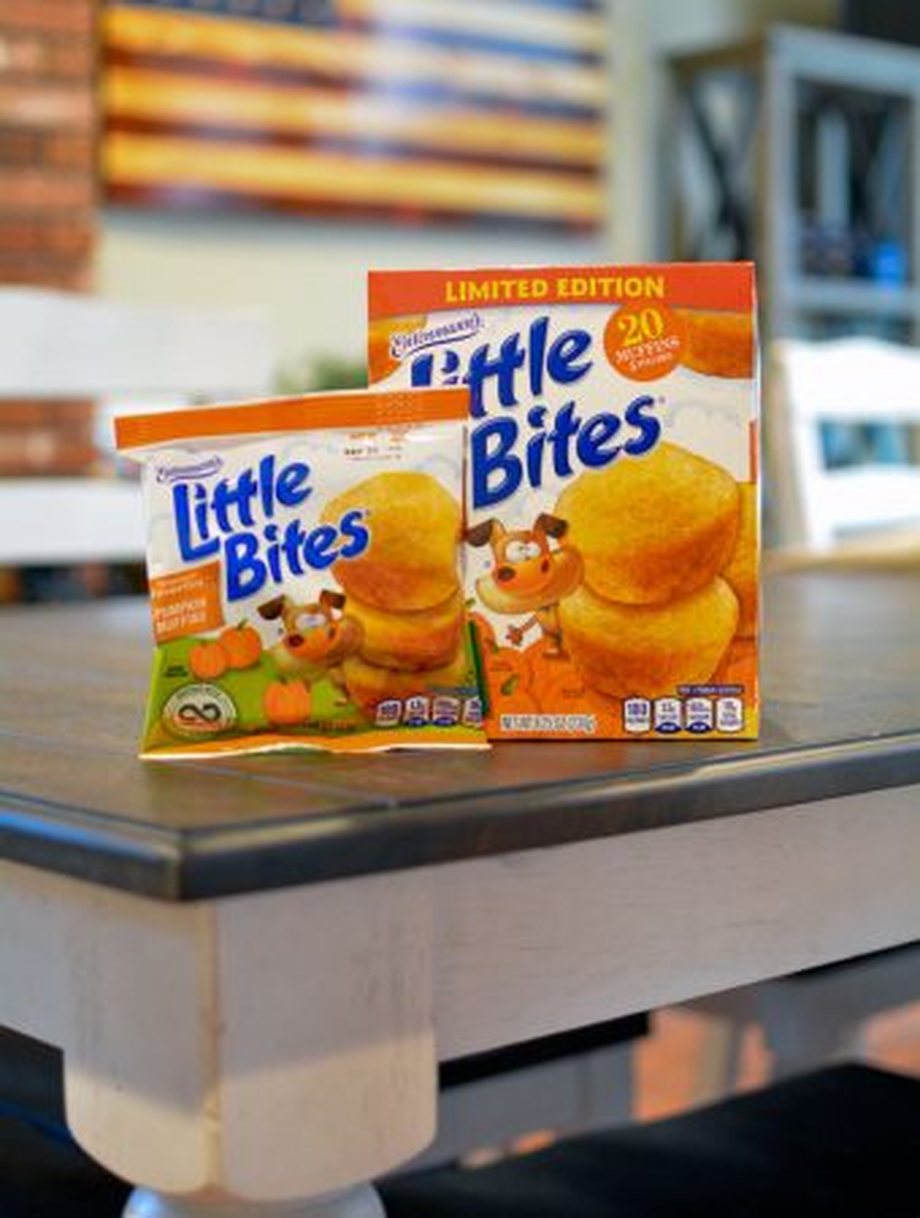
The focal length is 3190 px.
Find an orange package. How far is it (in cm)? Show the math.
Position in the image: (602, 485)
Edge pixels: (547, 269), (661, 734)
Span in pixels = √((661 − 547)² + (734 − 269)²) = 479 px
True span ≈ 19.0 cm
Depth = focal length × true span / span in pixels = 3190 × 19.0 / 479 = 126.5 cm
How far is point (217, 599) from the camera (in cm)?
120.1
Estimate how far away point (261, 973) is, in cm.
106.6
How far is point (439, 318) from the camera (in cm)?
128.0
